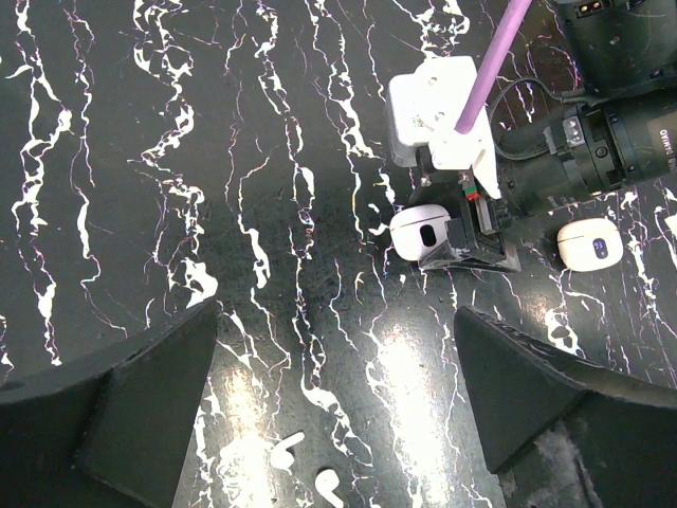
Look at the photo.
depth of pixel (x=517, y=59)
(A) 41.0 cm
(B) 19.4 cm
A
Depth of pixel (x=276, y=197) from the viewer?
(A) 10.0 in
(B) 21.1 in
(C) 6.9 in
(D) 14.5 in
D
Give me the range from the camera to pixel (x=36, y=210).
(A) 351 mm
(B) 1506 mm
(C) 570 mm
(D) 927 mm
A
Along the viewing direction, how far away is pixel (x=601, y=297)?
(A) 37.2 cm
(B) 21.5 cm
A
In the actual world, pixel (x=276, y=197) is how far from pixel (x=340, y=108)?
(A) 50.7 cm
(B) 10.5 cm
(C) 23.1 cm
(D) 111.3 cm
B
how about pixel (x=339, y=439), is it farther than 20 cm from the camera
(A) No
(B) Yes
B
